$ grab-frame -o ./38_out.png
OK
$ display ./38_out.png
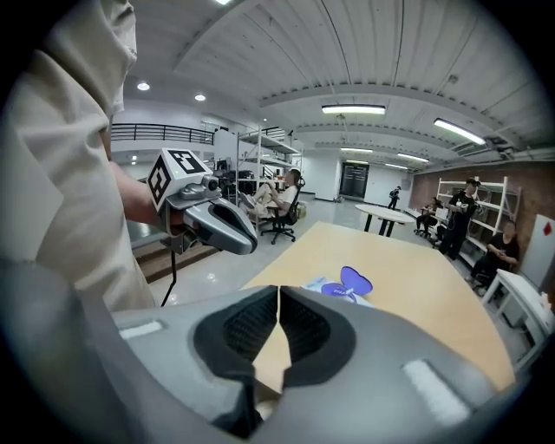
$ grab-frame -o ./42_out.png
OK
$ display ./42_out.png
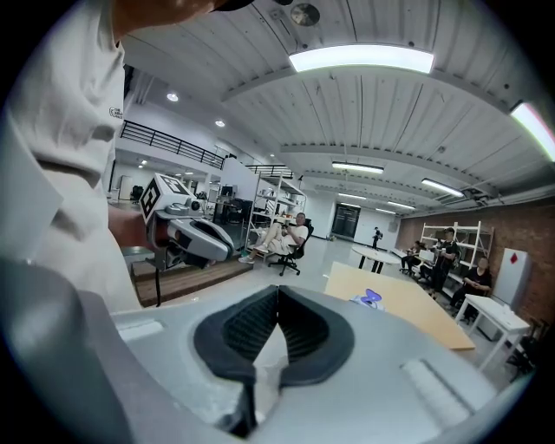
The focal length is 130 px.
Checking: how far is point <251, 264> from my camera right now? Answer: about 2.47 m
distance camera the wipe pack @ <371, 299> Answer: about 0.62 m
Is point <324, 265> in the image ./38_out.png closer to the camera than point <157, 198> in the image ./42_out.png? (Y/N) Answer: N
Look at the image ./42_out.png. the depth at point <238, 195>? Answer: about 7.42 m
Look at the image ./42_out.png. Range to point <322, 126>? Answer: about 2.19 m
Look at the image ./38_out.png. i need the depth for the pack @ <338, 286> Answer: about 0.33 m
